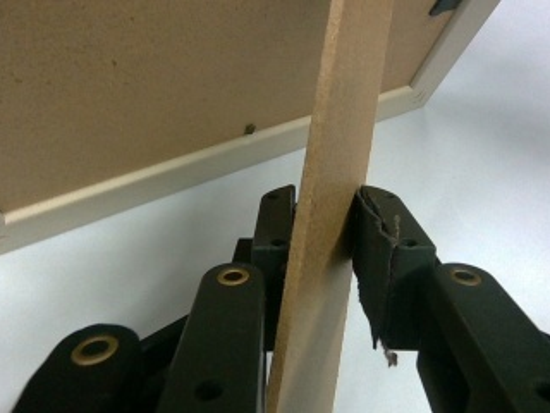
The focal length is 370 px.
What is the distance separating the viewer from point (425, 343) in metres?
0.072

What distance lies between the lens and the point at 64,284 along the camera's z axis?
0.162 metres

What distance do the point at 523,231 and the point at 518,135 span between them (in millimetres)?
72

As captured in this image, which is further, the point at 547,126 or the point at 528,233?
the point at 547,126

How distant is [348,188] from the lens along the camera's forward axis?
0.299 ft

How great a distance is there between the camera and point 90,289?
16.2 cm

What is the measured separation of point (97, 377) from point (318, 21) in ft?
0.466

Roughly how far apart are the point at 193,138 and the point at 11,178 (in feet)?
0.228

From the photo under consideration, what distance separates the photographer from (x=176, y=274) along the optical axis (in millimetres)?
169

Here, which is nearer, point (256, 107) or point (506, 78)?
point (256, 107)

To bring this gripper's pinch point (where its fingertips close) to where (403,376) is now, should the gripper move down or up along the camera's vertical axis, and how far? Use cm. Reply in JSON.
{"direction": "down", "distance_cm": 6.5}

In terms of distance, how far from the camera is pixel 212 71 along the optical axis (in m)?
0.143

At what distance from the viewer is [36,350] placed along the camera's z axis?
15.0cm

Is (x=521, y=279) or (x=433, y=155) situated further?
(x=433, y=155)

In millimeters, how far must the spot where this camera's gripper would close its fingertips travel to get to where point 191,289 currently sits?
80

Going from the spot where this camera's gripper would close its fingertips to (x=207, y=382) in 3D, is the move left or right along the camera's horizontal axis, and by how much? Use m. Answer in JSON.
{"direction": "left", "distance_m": 0.024}

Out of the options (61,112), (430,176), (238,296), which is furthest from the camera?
(430,176)

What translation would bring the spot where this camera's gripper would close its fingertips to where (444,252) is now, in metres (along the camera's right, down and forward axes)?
(0.072, 0.016, 0.074)

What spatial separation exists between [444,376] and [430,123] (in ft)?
0.638

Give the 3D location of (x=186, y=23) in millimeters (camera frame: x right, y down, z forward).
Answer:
(-29, -59, 122)

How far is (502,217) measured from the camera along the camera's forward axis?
0.656ft

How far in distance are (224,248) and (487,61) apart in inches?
9.26

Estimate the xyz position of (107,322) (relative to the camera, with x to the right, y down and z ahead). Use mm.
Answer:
(-69, 48, 157)

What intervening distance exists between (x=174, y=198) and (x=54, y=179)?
52mm

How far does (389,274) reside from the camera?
7.5cm

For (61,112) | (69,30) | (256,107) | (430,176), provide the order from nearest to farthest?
1. (69,30)
2. (61,112)
3. (256,107)
4. (430,176)

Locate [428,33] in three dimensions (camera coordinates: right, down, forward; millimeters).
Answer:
(78, -87, 184)
